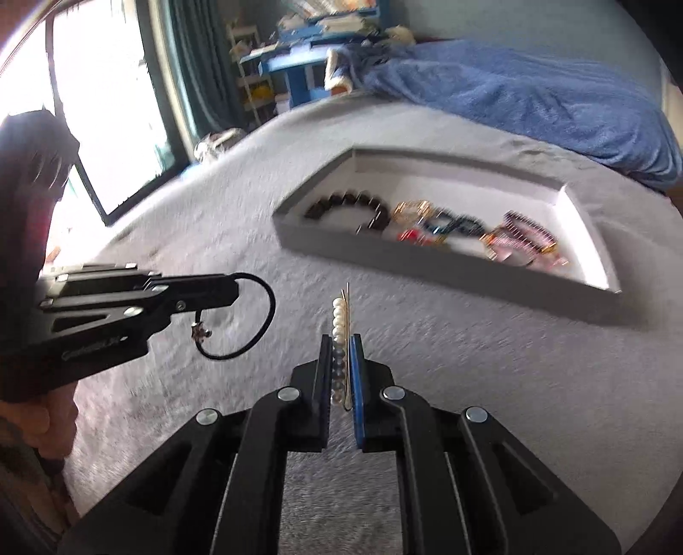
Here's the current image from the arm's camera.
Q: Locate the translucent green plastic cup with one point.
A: I can't tell, because I don't see any translucent green plastic cup.
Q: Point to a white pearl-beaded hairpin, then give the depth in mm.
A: (342, 316), 135 millimeters
